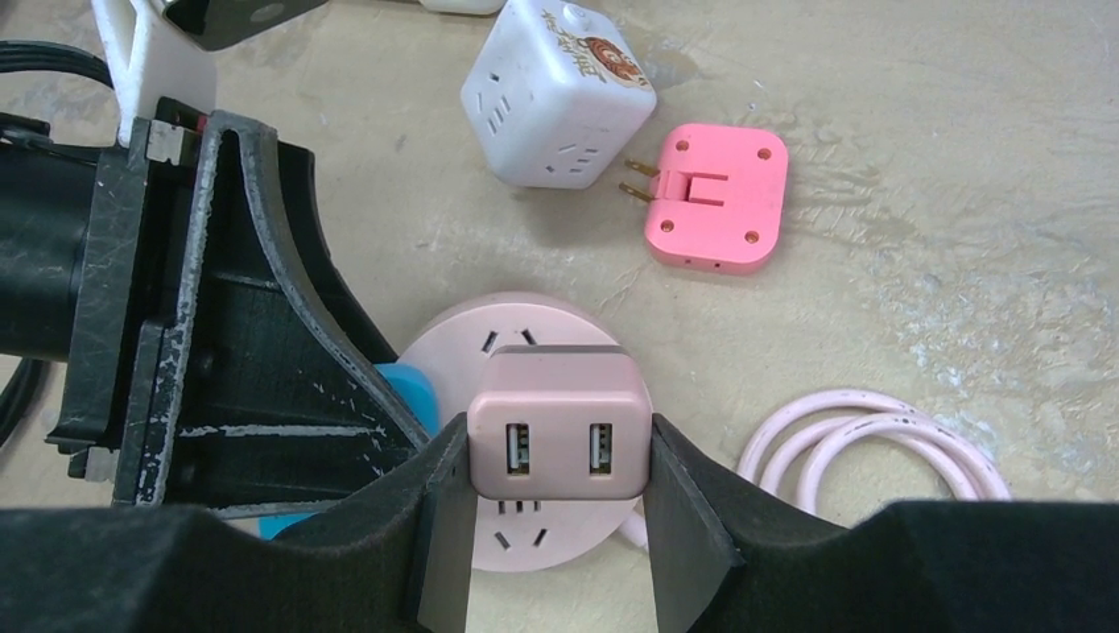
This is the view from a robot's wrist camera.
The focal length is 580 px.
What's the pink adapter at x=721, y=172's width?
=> 7 centimeters
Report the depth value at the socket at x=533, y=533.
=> 21 centimeters
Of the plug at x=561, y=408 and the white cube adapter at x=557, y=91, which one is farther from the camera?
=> the white cube adapter
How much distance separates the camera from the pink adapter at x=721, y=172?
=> 25 centimeters
